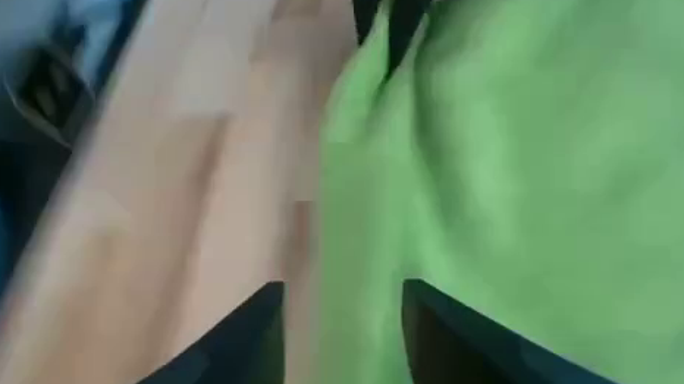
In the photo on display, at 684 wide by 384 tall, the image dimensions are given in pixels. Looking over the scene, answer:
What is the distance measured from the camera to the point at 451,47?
0.745 feet

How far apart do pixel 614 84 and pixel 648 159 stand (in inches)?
1.50

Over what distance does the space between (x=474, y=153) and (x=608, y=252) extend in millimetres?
61

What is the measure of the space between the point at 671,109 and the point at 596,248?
0.223 feet

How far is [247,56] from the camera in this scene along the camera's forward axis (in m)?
0.28

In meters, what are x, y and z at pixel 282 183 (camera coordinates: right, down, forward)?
(-0.028, -0.004, 0.222)

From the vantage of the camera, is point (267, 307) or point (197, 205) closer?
point (267, 307)

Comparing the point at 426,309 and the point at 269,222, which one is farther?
the point at 269,222

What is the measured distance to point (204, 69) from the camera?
277 mm

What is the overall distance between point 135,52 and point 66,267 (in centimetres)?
15.1

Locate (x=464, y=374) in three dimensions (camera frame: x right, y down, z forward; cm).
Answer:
(1.9, 2.9, 7.5)

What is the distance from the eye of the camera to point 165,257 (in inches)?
8.44

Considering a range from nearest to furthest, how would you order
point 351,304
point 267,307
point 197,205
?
point 267,307 → point 351,304 → point 197,205

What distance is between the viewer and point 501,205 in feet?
0.63

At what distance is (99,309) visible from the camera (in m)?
0.21

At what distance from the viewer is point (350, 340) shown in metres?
0.17

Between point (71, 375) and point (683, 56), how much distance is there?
29.0cm

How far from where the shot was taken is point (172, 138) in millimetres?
254

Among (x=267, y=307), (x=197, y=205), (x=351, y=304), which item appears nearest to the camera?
(x=267, y=307)

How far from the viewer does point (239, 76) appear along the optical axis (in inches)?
10.52

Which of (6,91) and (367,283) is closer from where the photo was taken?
(367,283)

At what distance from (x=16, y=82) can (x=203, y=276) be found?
144 millimetres

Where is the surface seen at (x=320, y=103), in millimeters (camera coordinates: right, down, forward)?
(-11, -44, 243)
